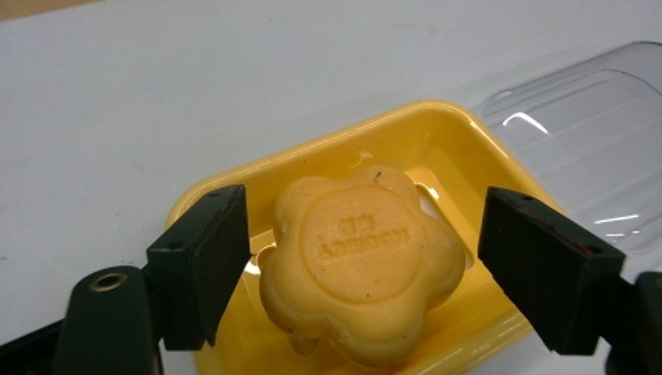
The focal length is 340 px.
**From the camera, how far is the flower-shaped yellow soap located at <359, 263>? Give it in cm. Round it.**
10cm.

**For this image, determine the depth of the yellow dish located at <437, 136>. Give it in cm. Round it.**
15cm from the camera.

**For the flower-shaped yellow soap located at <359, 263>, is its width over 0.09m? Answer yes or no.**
no

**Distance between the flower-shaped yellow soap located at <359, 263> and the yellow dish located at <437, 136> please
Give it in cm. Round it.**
My estimate is 8cm.

